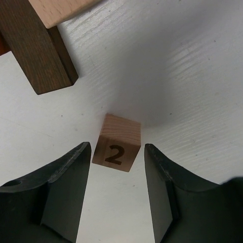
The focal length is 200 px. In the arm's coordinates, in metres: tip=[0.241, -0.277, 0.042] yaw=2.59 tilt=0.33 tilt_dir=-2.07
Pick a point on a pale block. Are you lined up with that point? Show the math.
Pale block: pixel (63, 9)
Going straight down, the gripper lands at: (117, 147)
Error right in the picture ≈ -0.024 m
Error up in the picture ≈ 0.091 m
Picture right, in the arm's axes = (cos(yaw), sin(yaw)) = (cos(2.59), sin(2.59)) = (-0.852, 0.524)
Picture up, in the arm's axes = (-sin(yaw), cos(yaw)) = (-0.524, -0.852)
Move = error right · picture right + error up · picture up = -0.024 · (-0.852, 0.524) + 0.091 · (-0.524, -0.852) = (-0.027, -0.090) m
Target = tip + move = (0.241, -0.277) + (-0.027, -0.090) = (0.214, -0.367) m
Length of the move = √((-0.027)² + (-0.090)²) = 0.094 m
Lined up (within 0.02 m)? 0.094 ≥ 0.02, so no
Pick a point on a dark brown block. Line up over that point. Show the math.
Dark brown block: pixel (35, 50)
Going straight down, the gripper lands at: (117, 147)
Error right in the picture ≈ -0.050 m
Error up in the picture ≈ 0.068 m
Picture right, in the arm's axes = (cos(yaw), sin(yaw)) = (cos(2.59), sin(2.59)) = (-0.852, 0.524)
Picture up, in the arm's axes = (-sin(yaw), cos(yaw)) = (-0.524, -0.852)
Move = error right · picture right + error up · picture up = -0.050 · (-0.852, 0.524) + 0.068 · (-0.524, -0.852) = (0.007, -0.084) m
Target = tip + move = (0.241, -0.277) + (0.007, -0.084) = (0.248, -0.361) m
Length of the move = √(0.007² + (-0.084)²) = 0.084 m
Lined up already (within 0.02 m)? 0.084 ≥ 0.02, so no
